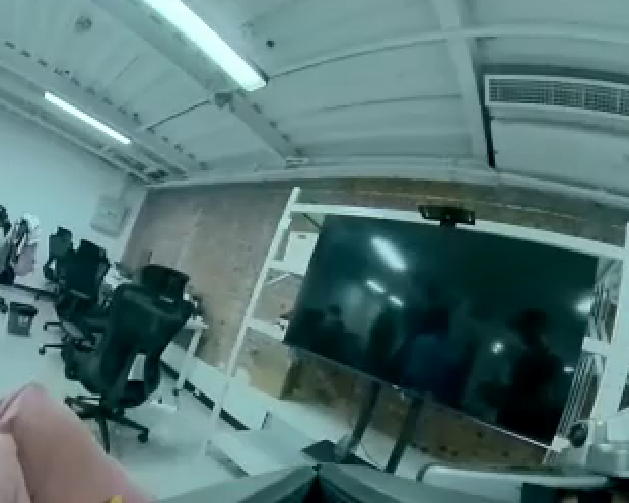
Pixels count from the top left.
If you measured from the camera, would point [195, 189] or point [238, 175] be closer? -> Point [238, 175].
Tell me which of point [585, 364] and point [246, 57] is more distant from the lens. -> Point [246, 57].
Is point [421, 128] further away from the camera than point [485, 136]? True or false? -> True.
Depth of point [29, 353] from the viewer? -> Approximately 199 centimeters.
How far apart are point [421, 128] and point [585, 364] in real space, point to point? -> Approximately 202 centimeters.
